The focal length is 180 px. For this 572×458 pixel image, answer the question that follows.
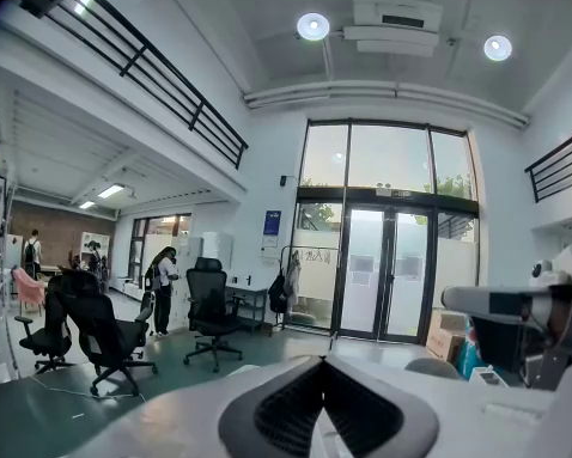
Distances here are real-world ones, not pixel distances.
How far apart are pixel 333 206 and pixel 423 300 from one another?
222.1cm

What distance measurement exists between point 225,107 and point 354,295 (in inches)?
160.81

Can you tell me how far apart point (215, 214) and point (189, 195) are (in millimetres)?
913

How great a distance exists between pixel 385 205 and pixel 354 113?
6.638 feet

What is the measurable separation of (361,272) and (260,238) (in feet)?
5.977

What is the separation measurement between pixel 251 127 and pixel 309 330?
427.7 cm

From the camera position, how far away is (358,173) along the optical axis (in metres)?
3.072

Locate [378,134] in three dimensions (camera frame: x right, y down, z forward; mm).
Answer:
(1719, -1926, 3142)

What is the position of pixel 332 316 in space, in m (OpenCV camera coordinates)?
(0.736, 1.430, 2.653)

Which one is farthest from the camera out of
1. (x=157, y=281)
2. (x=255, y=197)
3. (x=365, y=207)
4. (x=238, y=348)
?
(x=255, y=197)

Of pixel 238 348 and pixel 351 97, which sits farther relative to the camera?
pixel 351 97

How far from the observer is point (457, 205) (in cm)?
230.3

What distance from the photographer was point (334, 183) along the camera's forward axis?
319.0 centimetres

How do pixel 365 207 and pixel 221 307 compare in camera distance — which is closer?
pixel 221 307

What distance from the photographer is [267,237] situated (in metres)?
3.125

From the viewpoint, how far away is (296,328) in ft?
9.205

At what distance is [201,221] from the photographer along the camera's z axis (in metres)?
3.753

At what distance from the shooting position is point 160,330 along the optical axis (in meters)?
2.293

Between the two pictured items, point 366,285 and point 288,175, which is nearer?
point 366,285

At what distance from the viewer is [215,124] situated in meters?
2.911

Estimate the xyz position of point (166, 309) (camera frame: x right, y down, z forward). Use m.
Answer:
(-1.890, 1.146, 2.428)

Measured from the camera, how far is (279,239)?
119.62 inches

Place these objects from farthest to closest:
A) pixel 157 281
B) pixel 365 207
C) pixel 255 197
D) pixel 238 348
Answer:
pixel 255 197 → pixel 365 207 → pixel 157 281 → pixel 238 348
